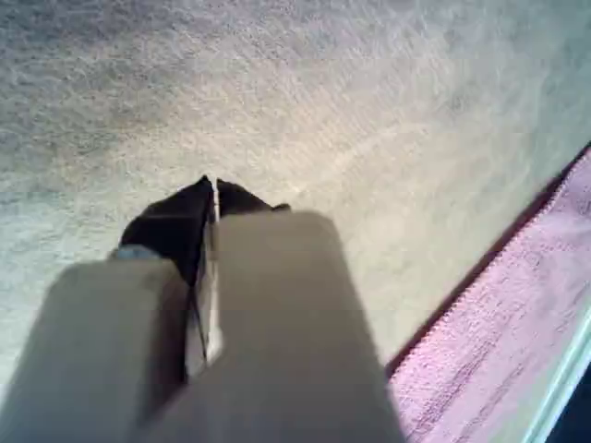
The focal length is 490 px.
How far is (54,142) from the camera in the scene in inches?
3.05

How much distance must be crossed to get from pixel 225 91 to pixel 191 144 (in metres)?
0.012

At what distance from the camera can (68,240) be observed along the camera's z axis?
0.284 ft

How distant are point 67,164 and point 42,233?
13mm

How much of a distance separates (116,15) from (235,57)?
2.3cm

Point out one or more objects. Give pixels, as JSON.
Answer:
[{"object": "cloth", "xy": [500, 331]}]

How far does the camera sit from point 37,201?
0.263 ft

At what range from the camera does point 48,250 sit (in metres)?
0.085

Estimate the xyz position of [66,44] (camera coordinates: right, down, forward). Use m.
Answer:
(-0.032, -0.028, 0.072)

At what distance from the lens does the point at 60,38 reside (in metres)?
0.072

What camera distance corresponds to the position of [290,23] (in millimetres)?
94

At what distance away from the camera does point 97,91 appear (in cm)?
7.8

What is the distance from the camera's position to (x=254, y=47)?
91 millimetres

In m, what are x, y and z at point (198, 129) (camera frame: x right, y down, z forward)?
(-0.015, -0.019, 0.092)
